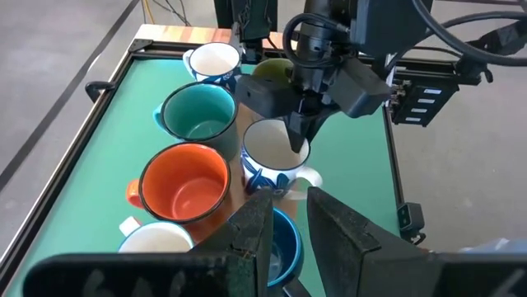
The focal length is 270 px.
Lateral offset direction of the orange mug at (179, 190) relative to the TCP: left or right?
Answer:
left
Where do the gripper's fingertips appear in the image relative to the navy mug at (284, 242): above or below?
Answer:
above
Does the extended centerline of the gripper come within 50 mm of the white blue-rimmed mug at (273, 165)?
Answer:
no
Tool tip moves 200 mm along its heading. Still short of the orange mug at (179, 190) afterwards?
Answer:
yes
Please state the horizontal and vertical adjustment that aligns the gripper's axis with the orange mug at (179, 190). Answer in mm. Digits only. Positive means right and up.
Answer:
[-142, -139]
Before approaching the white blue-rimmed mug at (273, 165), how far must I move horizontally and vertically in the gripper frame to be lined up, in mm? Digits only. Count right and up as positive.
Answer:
[-1, -81]
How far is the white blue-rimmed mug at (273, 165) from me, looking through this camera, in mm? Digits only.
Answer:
349
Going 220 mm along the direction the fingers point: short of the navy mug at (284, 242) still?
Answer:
no
